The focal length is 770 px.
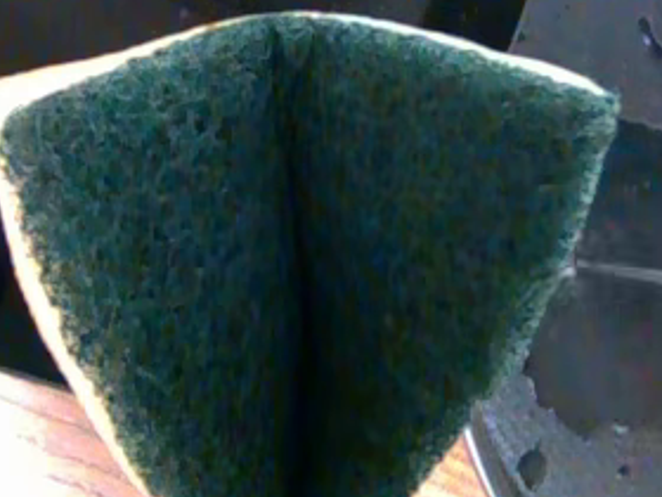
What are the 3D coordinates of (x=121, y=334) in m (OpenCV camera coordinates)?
(-0.018, 0.007, 0.065)

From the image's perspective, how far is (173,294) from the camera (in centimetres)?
6.9

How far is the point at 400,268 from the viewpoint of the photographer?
0.072 meters

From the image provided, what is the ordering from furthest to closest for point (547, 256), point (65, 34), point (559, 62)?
point (559, 62)
point (65, 34)
point (547, 256)

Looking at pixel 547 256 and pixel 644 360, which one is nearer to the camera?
pixel 547 256

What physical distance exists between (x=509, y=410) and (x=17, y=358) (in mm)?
173

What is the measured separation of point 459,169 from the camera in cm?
6.9

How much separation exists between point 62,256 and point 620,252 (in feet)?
0.872

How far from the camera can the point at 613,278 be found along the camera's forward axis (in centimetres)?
29.4

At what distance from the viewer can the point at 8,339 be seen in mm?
180

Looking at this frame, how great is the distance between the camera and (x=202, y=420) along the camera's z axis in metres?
0.070

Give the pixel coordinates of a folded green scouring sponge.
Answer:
(287, 297)

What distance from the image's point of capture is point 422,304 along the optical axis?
7.1 centimetres

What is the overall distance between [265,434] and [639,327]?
0.851 ft

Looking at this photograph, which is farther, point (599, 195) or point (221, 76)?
point (599, 195)

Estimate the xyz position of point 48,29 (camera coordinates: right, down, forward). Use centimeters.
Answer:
(-7.5, -5.8, 19.5)

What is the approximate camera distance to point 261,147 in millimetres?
76
